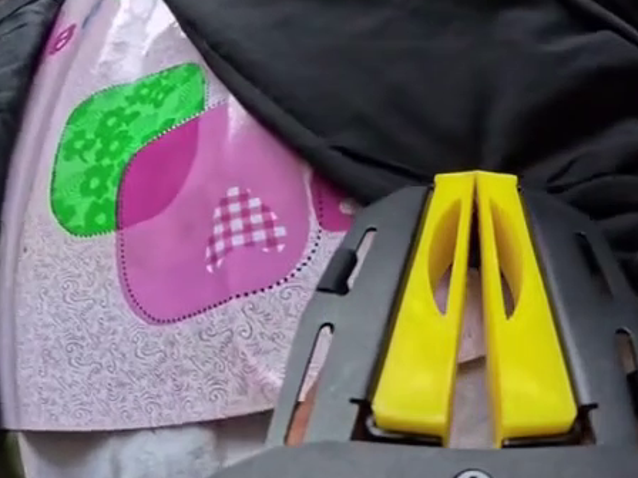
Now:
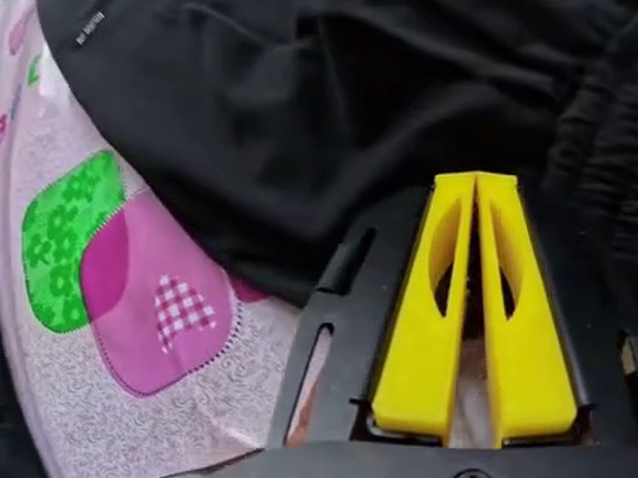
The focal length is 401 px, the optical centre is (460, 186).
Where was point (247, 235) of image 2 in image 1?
[349, 157]
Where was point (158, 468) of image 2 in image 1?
[148, 415]
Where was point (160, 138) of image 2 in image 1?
[262, 56]
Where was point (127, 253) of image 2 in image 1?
[190, 162]
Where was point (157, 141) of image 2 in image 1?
[258, 58]
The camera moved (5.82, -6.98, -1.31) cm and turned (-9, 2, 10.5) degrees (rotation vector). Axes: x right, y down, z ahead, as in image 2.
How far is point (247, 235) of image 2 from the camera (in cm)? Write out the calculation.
In image 1: (349, 157)
Lens distortion: too large to triangulate
Depth ≈ 23.3 cm
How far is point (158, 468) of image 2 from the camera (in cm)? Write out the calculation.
In image 1: (148, 415)
Lens distortion: too large to triangulate
Depth ≈ 20.2 cm
